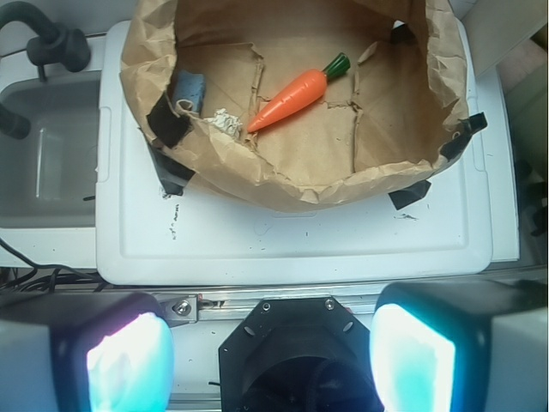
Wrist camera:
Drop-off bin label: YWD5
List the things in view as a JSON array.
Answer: ["carrot", "brown paper bag", "small blue object", "crumpled white object", "black tape", "white surface", "grey sink", "dark tap", "black cables", "gripper"]
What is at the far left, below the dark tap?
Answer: A grey sink basin
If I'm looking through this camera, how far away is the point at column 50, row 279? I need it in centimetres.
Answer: ~30.9 cm
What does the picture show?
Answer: A toy-like carrot and a few small items lie in an open brown paper bag taped to a white surface, beside a grey sink, with gripper parts at the bottom edge.
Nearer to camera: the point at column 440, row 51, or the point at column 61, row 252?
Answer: the point at column 440, row 51
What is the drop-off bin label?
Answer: YWD5
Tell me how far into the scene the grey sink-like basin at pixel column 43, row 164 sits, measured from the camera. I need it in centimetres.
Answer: ~38.2 cm
